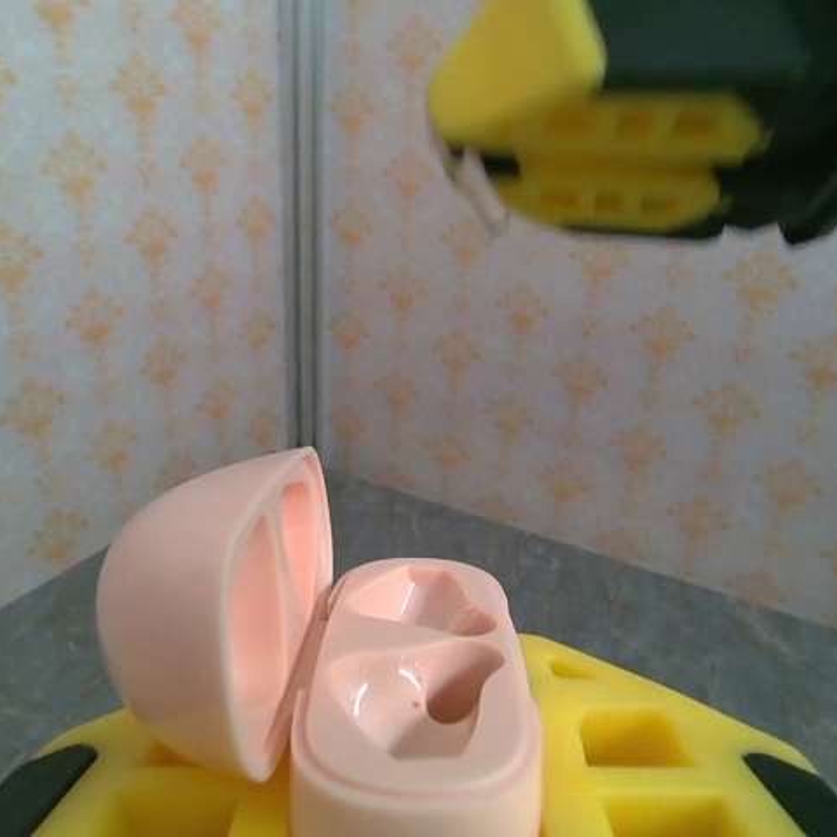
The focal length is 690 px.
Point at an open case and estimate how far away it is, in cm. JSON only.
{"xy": [412, 714], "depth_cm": 6.3}
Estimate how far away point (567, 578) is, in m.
0.66
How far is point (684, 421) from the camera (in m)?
0.68
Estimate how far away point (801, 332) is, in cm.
60.1
